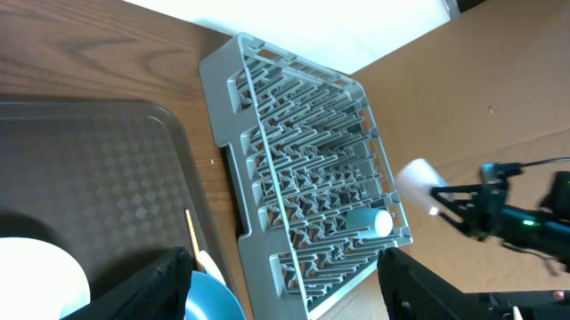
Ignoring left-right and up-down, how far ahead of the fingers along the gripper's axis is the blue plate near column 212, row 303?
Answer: Something like 175 mm.
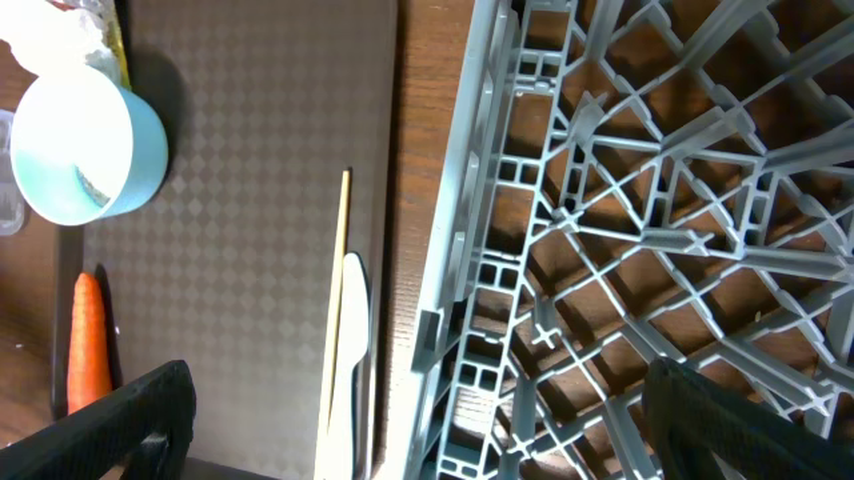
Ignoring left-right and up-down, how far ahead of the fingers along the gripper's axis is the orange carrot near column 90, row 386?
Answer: Something like 197 mm.
